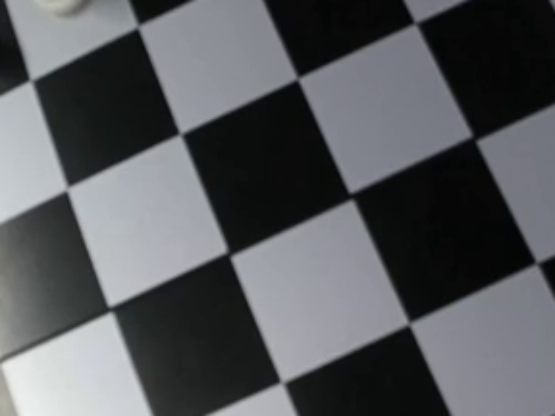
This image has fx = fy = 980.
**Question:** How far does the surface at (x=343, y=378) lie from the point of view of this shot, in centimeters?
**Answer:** 21.9

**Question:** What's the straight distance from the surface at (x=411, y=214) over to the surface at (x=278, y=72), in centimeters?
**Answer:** 4.8

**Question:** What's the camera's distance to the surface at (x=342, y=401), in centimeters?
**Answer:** 21.8

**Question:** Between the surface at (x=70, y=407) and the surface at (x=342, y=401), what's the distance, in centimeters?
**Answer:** 6.5

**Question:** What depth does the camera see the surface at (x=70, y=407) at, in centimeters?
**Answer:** 23.2

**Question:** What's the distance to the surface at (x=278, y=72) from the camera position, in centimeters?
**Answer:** 23.7

